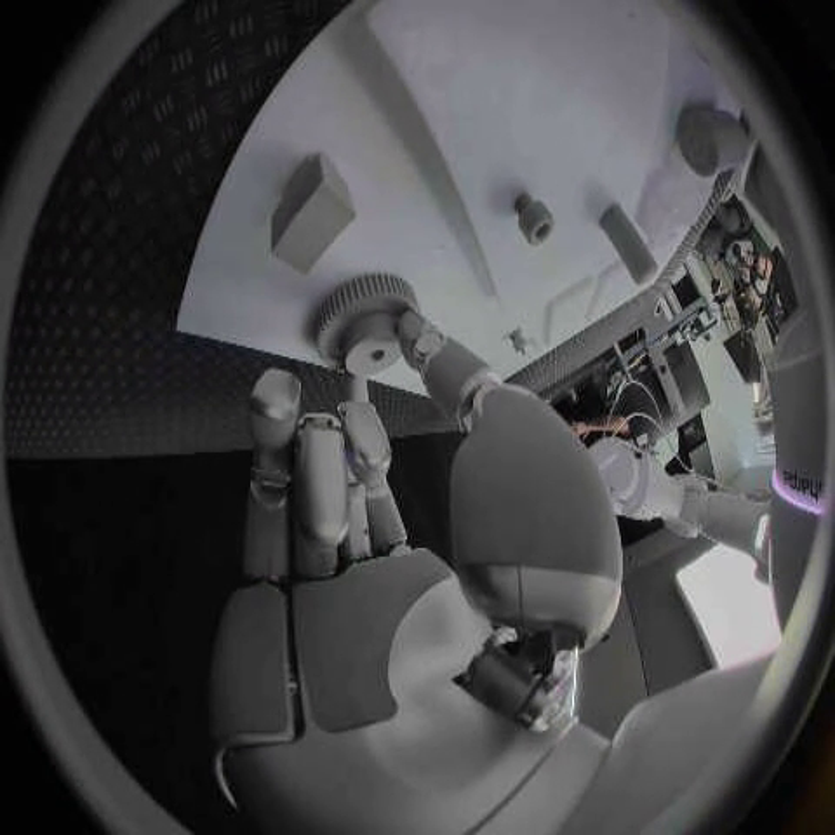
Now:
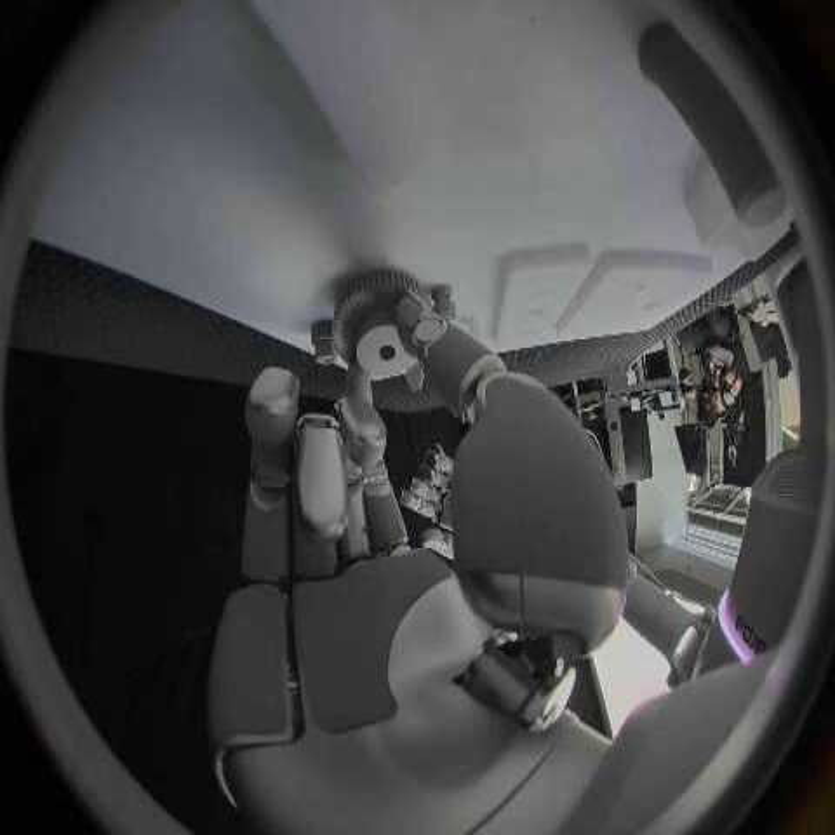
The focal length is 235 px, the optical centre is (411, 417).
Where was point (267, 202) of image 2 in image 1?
[448, 314]
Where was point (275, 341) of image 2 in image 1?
[410, 392]
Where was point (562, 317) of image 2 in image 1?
[590, 309]
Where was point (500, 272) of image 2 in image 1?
[549, 305]
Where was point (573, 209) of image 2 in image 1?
[582, 262]
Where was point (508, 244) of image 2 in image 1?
[553, 291]
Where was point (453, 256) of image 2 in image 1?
[526, 309]
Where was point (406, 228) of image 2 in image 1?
[506, 306]
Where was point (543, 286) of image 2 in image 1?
[575, 302]
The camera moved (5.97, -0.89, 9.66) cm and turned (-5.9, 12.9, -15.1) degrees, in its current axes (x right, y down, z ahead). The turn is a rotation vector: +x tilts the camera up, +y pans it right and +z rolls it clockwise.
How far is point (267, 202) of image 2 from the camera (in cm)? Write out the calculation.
In image 1: (448, 314)
Lens distortion: too large to triangulate
Depth ≈ 6.2 cm
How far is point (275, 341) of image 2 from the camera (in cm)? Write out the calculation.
In image 1: (410, 392)
Lens distortion: too large to triangulate
Depth ≈ 17.0 cm
